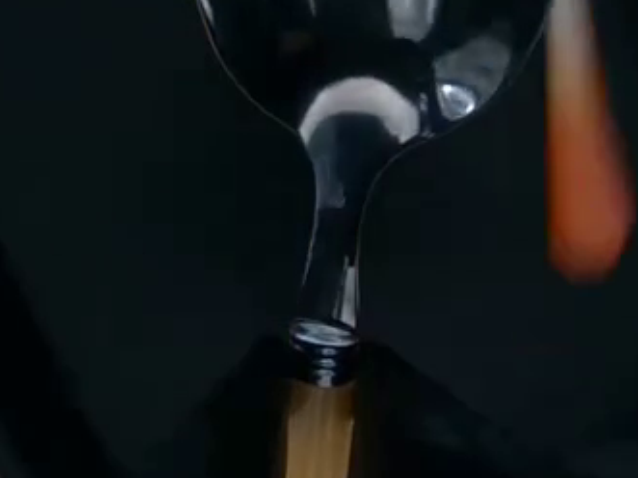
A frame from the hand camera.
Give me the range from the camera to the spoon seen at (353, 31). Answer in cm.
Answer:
Looks like 9.6 cm.
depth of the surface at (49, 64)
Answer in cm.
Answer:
About 14.4 cm from the camera.
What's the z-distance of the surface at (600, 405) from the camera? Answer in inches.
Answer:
Roughly 6.8 in.
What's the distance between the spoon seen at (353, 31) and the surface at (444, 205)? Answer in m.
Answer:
Roughly 0.071 m.
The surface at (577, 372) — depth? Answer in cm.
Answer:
It's 17.0 cm away.
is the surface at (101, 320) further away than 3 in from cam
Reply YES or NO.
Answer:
YES
